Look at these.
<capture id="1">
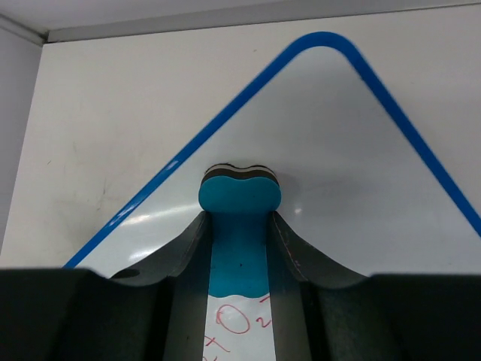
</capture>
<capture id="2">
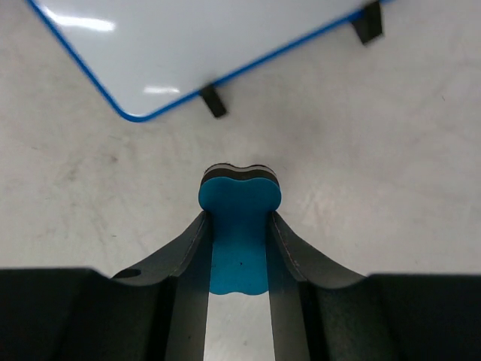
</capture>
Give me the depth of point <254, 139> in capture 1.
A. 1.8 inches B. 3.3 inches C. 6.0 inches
C.
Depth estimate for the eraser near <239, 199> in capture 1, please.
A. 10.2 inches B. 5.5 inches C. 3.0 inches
B.
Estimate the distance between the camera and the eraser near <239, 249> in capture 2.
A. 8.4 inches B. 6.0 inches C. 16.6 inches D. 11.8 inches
B.
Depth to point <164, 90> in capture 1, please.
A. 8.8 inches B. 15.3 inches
B.
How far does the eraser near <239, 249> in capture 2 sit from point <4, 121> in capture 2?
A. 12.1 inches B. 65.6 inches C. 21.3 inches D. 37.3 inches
A.
